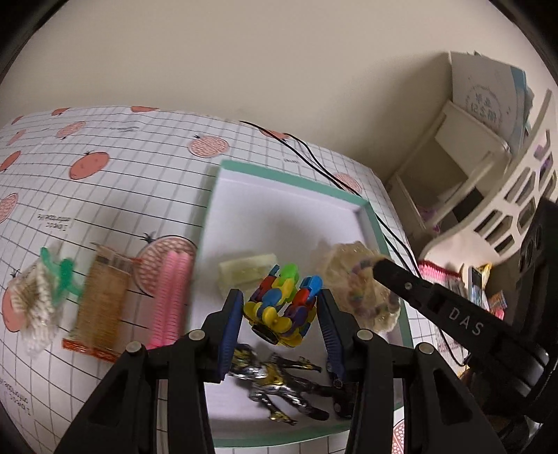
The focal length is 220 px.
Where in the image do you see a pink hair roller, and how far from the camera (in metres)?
(173, 302), 0.146 metres

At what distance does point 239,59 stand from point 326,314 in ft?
1.518

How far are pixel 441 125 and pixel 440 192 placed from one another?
260 mm

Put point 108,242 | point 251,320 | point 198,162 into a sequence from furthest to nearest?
point 198,162, point 108,242, point 251,320

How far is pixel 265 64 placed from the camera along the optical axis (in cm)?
32.2

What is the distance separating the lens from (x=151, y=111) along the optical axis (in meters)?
0.324

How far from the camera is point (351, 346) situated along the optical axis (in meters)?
0.070

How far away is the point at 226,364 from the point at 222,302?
114 millimetres

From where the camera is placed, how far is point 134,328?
5.49 inches

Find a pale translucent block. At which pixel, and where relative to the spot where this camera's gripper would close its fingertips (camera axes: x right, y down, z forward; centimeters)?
(244, 276), offset (-2.8, -0.5, 4.5)

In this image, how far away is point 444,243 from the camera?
29.7 cm

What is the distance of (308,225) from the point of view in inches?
10.83

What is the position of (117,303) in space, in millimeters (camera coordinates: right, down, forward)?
(-126, 49, 128)

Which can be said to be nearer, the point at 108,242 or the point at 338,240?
the point at 108,242

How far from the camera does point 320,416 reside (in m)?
0.129

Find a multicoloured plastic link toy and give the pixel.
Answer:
(283,307)

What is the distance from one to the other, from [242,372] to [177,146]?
0.315 m

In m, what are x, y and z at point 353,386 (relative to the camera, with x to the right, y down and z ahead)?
(0.064, 0.125, 0.144)

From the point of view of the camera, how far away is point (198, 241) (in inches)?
8.29

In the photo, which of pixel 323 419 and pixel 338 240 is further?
pixel 338 240

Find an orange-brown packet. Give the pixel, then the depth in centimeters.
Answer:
(101, 307), 11.6 centimeters
